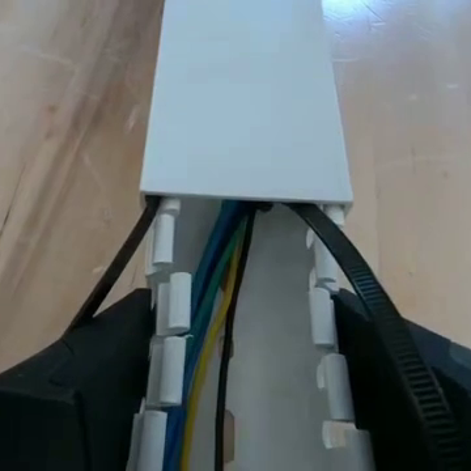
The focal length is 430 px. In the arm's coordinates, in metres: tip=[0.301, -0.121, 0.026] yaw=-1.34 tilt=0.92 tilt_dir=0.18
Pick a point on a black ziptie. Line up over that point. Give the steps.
Black ziptie: at (364, 288)
Spot straight below the gripper: (214, 355)
Error right in the image: about 0.021 m
Error up in the image: about -0.007 m, after correcting for the viewing angle (in raw pixels, the point is above the landing spot)
Image right, in the arm's axes = (cos(yaw), sin(yaw)) = (cos(-1.34), sin(-1.34)) = (0.229, -0.973)
Image up, in the arm's axes = (-sin(yaw), cos(yaw)) = (0.973, 0.229)
Move = error right * image right + error up * image up = 0.021 * (0.229, -0.973) + (-0.007) * (0.973, 0.229) = (-0.002, -0.022) m
Goal = tip + move = (0.301, -0.121) + (-0.002, -0.022) = (0.299, -0.143) m
Distance to move = sqrt((-0.002)^2 + (-0.022)^2) = 0.022 m
Lined up before the move (within 0.02 m)? 0.022 >= 0.02, so no
